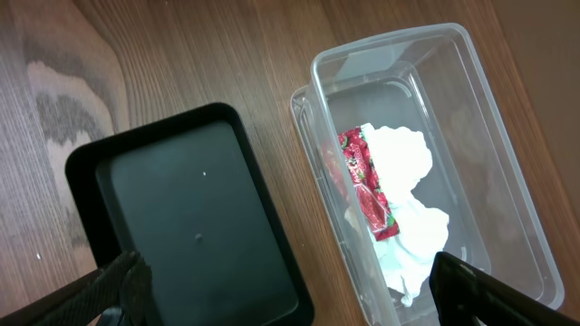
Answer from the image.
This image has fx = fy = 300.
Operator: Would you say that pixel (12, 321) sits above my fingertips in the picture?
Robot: no
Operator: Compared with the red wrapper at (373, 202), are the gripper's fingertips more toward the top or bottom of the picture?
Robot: bottom
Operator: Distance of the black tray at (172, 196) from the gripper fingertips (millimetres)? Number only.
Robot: 288
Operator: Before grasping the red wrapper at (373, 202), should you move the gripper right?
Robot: yes
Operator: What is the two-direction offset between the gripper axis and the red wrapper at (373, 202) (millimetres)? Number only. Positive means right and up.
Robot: (98, -120)
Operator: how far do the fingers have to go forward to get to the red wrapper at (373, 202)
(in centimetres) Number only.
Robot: 22
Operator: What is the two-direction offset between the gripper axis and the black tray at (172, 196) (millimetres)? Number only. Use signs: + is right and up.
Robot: (-140, -116)
